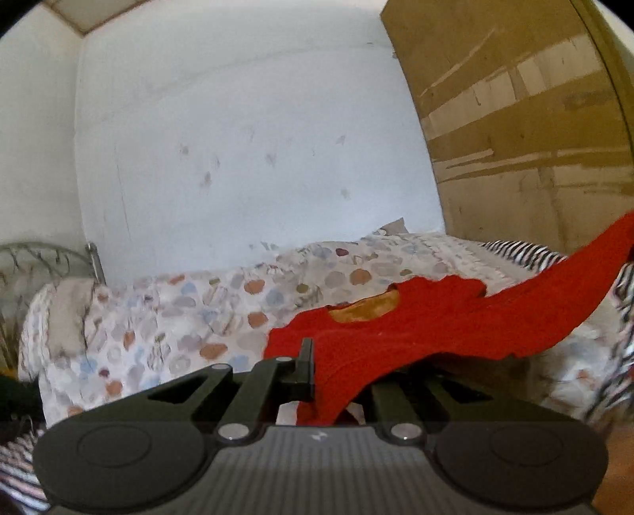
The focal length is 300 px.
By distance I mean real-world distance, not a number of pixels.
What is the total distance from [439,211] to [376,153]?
0.548 meters

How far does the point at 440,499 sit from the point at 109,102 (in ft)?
7.875

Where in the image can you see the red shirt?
[436,333]

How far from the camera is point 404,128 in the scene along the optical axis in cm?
166.4

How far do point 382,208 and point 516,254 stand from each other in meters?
1.018

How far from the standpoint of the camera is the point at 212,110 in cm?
153.4

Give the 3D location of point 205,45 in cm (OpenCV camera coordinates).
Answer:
(-77.6, -155.5, 142.3)

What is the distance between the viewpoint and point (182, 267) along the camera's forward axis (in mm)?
1678

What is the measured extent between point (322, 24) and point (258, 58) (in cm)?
52.1

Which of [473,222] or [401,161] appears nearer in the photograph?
[473,222]

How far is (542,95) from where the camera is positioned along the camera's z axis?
680mm

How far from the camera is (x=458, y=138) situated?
132.9 cm

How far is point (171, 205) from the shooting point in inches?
63.16

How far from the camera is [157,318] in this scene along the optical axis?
27.22 inches

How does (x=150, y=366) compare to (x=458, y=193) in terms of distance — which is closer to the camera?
(x=150, y=366)

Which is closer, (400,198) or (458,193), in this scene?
(458,193)

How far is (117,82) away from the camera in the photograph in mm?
1386

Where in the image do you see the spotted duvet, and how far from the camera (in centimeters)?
(190,317), 69.3 centimeters

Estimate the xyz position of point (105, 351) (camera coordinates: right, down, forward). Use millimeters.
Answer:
(-601, 216, 646)
